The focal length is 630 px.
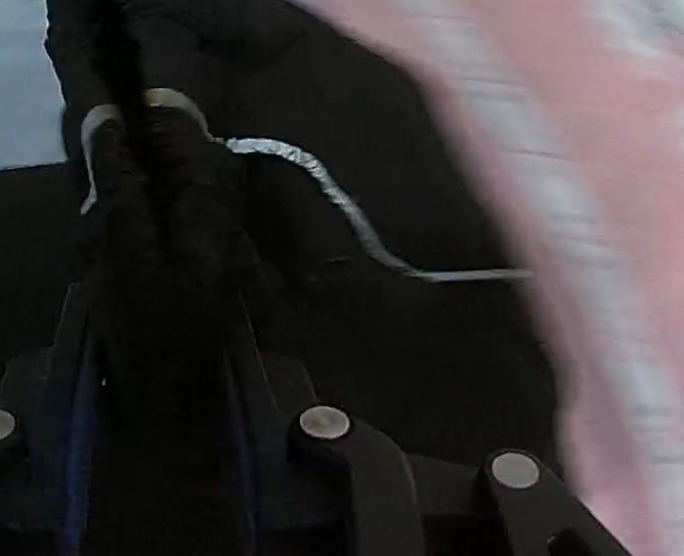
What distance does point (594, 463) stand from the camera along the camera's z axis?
240 millimetres

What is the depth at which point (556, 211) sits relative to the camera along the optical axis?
9.99 inches

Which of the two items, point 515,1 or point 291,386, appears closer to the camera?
point 291,386

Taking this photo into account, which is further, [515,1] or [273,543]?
[515,1]

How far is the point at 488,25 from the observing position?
0.273 metres

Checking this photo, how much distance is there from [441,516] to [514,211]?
20.0 centimetres

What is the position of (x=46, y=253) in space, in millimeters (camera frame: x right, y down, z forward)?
(-149, -9, 296)

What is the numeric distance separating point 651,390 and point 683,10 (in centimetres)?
15.9

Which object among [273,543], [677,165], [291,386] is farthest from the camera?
[677,165]

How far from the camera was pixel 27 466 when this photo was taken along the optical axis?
0.070 metres

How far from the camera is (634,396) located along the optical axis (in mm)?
236

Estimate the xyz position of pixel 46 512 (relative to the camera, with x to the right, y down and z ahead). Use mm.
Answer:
(-32, 29, 65)

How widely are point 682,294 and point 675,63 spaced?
9.4 centimetres

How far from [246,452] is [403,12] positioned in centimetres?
27.2

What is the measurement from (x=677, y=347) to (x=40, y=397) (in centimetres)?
23.5

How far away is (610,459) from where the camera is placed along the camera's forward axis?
238 millimetres

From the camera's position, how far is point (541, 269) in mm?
252

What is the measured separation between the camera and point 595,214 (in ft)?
0.814

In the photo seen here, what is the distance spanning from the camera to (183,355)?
10.4cm

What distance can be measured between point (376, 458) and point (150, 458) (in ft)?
0.160

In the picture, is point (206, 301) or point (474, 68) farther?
point (474, 68)

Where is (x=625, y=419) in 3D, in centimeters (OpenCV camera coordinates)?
(11.9, 6.1, 23.7)

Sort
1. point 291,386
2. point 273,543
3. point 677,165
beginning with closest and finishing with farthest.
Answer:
point 273,543 → point 291,386 → point 677,165
